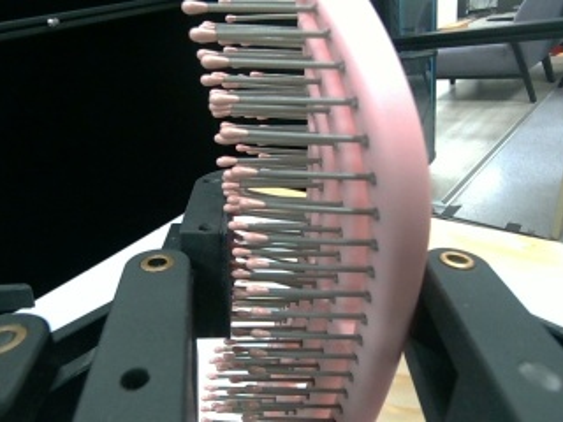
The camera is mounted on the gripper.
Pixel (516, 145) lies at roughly 2.3 m from the camera.
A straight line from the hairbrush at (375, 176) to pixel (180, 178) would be 1.4 m long.
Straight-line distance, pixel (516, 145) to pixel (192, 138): 1.9 m.
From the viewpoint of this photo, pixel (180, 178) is 1.4 m away.
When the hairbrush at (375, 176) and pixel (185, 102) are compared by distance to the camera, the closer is the hairbrush at (375, 176).
